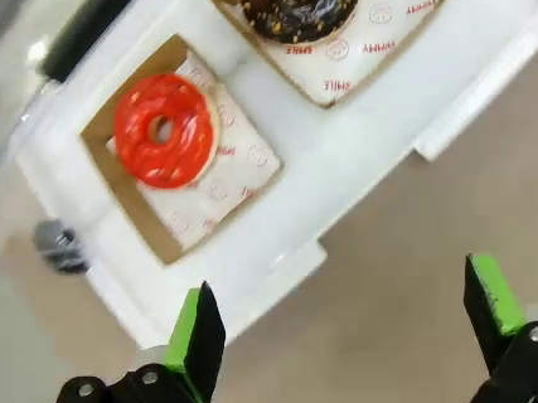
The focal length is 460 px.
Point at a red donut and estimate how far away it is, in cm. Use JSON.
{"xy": [164, 97], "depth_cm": 34.5}
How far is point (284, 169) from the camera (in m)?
0.350
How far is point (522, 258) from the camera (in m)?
0.312
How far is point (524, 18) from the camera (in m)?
0.305
